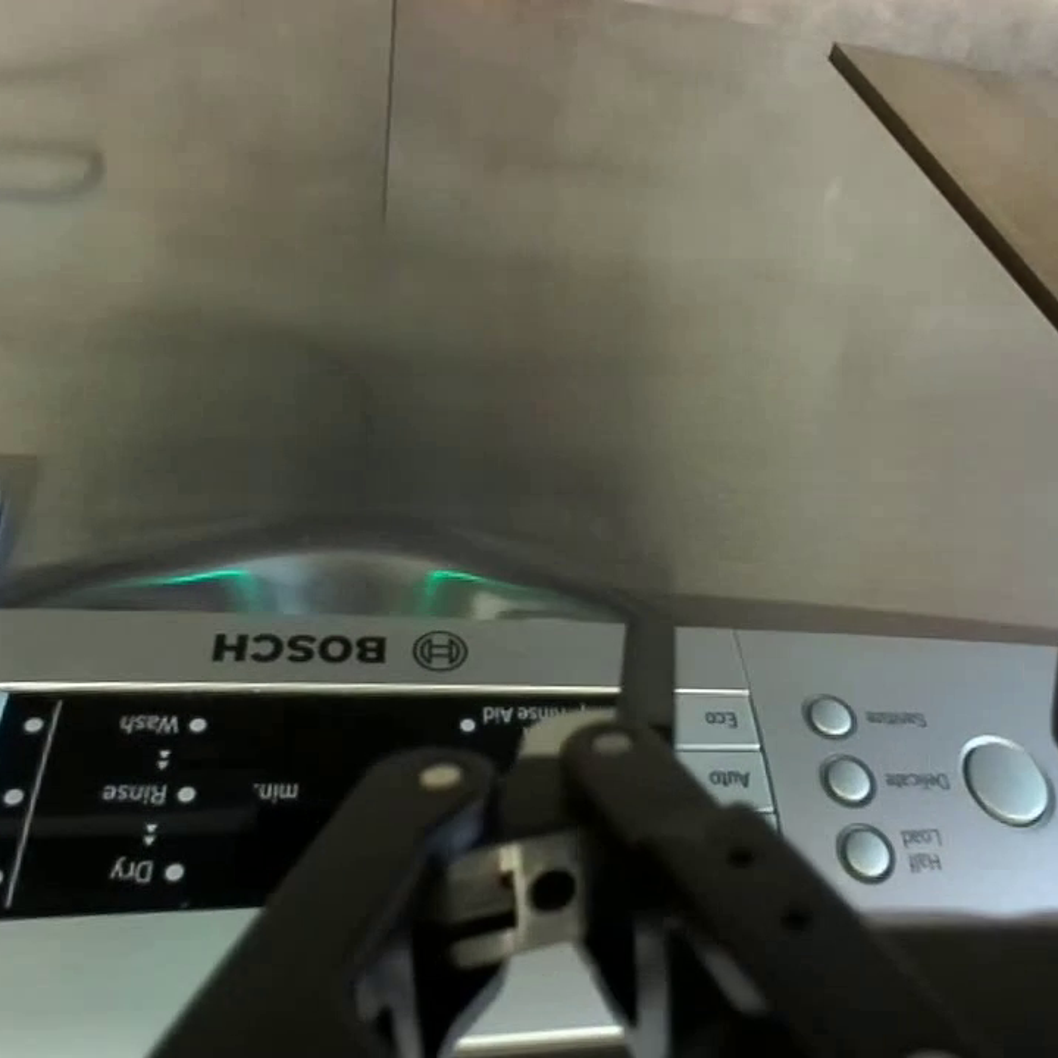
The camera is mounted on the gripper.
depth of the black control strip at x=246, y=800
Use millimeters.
204
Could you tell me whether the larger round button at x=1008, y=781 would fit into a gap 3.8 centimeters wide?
yep
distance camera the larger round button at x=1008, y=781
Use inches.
9.9
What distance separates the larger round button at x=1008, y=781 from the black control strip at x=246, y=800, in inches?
6.5
